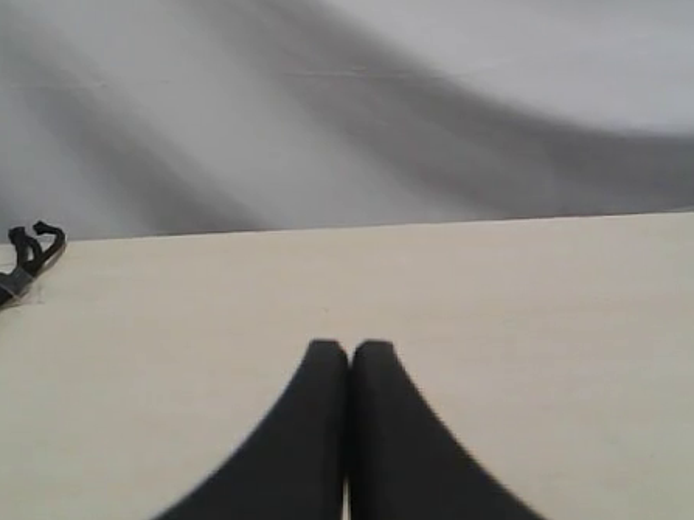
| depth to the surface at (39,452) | 46 cm |
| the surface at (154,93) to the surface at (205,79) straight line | 7 cm |
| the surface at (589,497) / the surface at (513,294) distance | 21 cm |
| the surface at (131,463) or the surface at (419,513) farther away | the surface at (131,463) |
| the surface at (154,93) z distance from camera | 91 cm |
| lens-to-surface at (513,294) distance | 58 cm |
